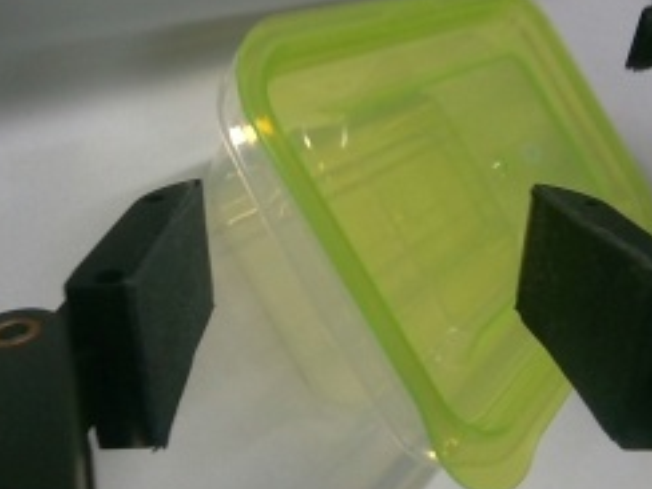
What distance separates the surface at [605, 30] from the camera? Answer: It's 39.2 cm away.
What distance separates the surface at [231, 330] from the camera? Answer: It's 15.2 cm away.
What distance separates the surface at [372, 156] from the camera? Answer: It's 20.6 cm away.
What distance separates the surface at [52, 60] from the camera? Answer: It's 14.8 cm away.
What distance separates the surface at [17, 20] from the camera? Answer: It's 14.6 cm away.
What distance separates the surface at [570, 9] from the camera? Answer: It's 36.9 cm away.
